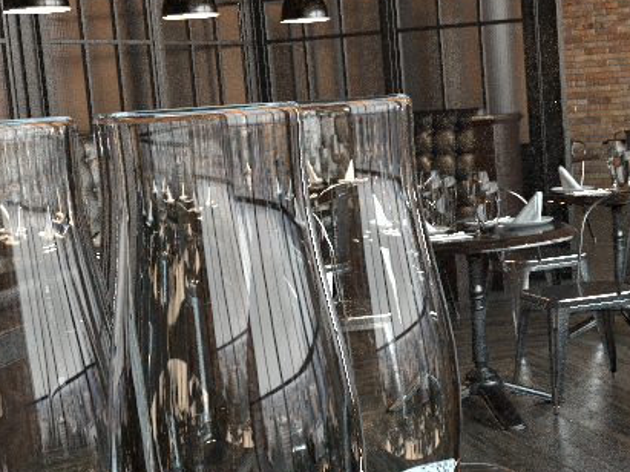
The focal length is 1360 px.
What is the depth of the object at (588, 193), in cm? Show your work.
Edges: (562, 193), (614, 193)
Actual size: about 27.0 cm
Size in the image = 614 - 562 = 52 px
Depth = focal length * actual size / size in the image = 1360 * 27.0 / 52 = 706.2 cm
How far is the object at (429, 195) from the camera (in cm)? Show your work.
Edges: (428, 170), (435, 226)
Actual size: about 23.5 cm
Size in the image = sqrt((435 - 428)^2 + (226 - 170)^2) = 56 px
Depth = focal length * actual size / size in the image = 1360 * 23.5 / 56 = 570.7 cm
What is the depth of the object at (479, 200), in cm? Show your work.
Edges: (476, 169), (478, 230)
Actual size: about 24.0 cm
Size in the image = sqrt((478 - 476)^2 + (230 - 169)^2) = 61 px
Depth = focal length * actual size / size in the image = 1360 * 24.0 / 61 = 535.1 cm
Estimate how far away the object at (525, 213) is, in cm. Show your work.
Edges: (497, 222), (542, 206)
Actual size: about 20.0 cm
Size in the image = sqrt((542 - 497)^2 + (222 - 206)^2) = 48 px
Depth = focal length * actual size / size in the image = 1360 * 20.0 / 48 = 566.7 cm
